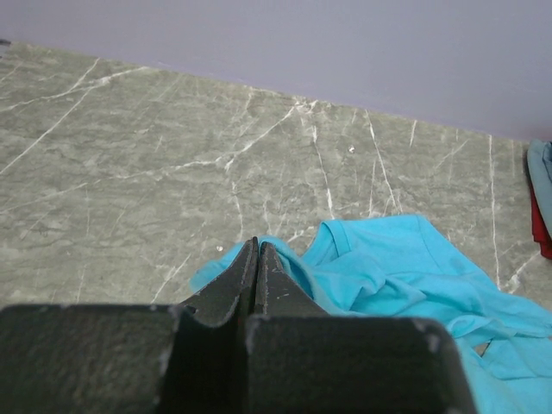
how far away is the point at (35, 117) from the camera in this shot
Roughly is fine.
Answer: Approx. 421 millimetres
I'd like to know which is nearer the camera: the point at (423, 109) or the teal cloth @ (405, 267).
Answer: The teal cloth @ (405, 267)
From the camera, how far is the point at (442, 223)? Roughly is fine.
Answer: Approx. 483 millimetres
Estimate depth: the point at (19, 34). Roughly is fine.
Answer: Approx. 468 millimetres
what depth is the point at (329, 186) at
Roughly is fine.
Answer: Approx. 470 millimetres
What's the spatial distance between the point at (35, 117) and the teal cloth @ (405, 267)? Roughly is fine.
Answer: Approx. 506 millimetres
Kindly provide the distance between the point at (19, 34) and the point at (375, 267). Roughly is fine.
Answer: Approx. 572 millimetres
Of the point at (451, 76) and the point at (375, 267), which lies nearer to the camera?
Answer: The point at (375, 267)
